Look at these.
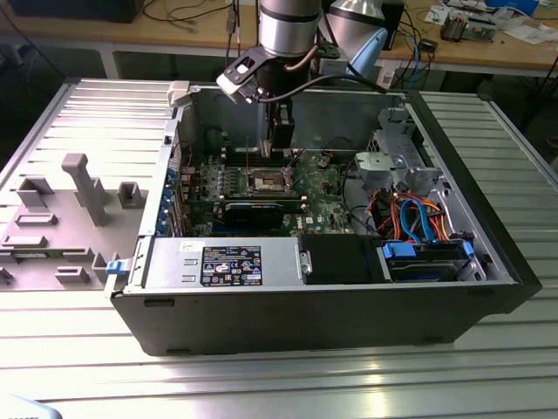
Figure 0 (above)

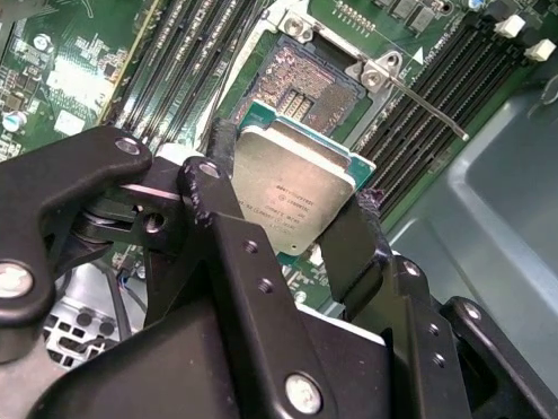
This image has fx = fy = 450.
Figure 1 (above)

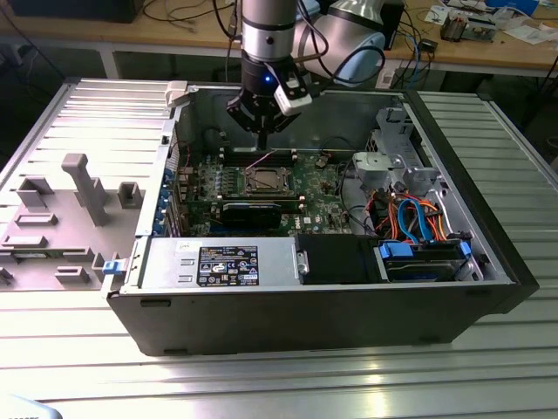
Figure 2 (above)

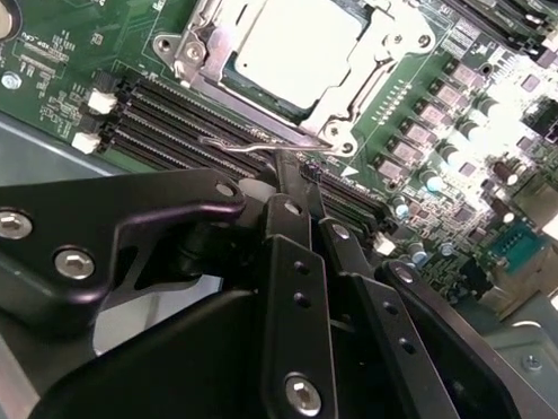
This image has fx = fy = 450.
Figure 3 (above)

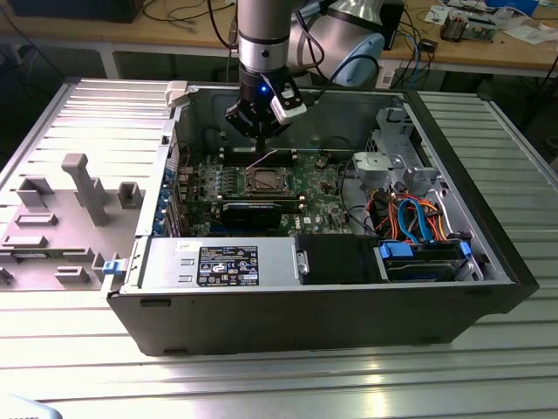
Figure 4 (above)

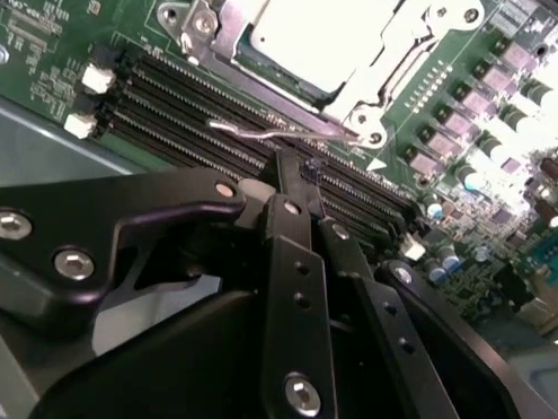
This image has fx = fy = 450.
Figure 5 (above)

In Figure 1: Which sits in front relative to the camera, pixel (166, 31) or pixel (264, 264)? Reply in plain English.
Pixel (264, 264) is closer to the camera.
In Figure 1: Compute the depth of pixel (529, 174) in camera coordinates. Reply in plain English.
That's 20.7 centimetres.
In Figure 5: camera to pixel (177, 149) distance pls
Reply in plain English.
The depth is 18.8 centimetres.
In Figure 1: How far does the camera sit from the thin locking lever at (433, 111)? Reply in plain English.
Estimated at 22.9 centimetres.
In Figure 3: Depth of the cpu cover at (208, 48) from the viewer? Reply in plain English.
The camera is 18.0 centimetres from the cpu cover at (208, 48).
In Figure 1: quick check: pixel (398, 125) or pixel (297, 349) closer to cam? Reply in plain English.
It looks like pixel (297, 349) is nearer.
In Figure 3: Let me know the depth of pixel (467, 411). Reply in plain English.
9.6 centimetres or so.
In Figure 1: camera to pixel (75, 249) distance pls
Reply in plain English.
About 9.7 centimetres.
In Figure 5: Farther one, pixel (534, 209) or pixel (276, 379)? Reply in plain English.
Pixel (534, 209), I'd say.
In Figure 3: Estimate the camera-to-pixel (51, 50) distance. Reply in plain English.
About 18.3 centimetres from the camera.
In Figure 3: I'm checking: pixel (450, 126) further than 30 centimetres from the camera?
no
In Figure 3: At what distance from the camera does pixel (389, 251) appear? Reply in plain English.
Depth: 22.4 centimetres.
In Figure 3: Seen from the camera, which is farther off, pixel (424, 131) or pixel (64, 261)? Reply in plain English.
Pixel (424, 131) sits farther back.
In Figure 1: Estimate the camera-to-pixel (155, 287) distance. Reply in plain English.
About 10.4 centimetres.
